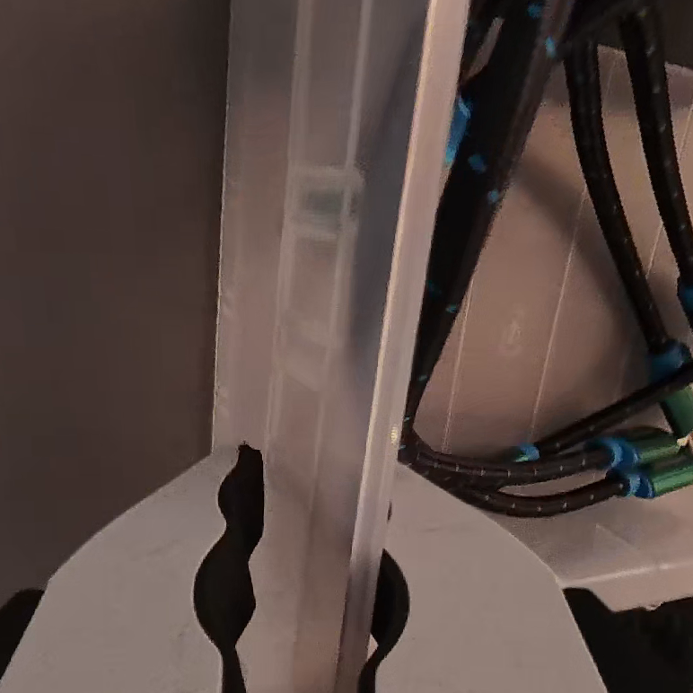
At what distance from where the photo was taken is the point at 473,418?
0.230 metres

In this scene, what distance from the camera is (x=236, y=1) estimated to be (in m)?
0.172

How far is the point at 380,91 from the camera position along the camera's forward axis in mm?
104

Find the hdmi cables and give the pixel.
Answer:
(628,211)

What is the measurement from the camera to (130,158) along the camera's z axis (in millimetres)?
171

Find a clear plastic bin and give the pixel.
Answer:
(348, 211)

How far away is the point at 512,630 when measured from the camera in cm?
8.3

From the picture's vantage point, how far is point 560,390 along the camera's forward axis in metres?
0.245

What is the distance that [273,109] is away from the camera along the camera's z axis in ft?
0.481
